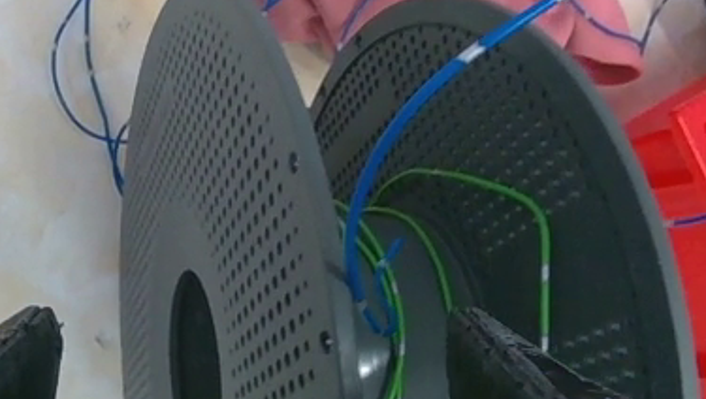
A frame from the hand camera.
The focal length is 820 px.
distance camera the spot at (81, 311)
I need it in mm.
292 mm.

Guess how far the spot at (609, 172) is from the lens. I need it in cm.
15.9 cm.

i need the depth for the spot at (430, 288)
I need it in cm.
19.7 cm.

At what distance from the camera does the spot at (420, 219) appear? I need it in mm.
206 mm.

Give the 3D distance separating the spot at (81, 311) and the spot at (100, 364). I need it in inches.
0.8 in.

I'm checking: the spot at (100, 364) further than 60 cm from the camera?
No.

